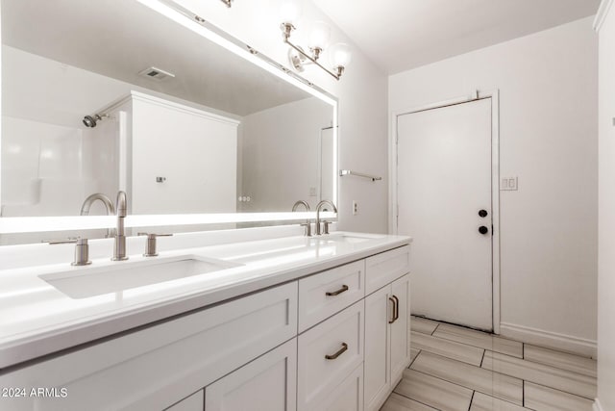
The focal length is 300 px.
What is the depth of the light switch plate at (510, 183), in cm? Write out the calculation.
Edge pixels: (499, 184), (518, 184)
True size ≈ 14.2 cm
Size in the image = 518 - 499 = 19 px
Distance from the camera = focal length × true size / size in the image = 300 × 14.2 / 19 = 224.2 cm
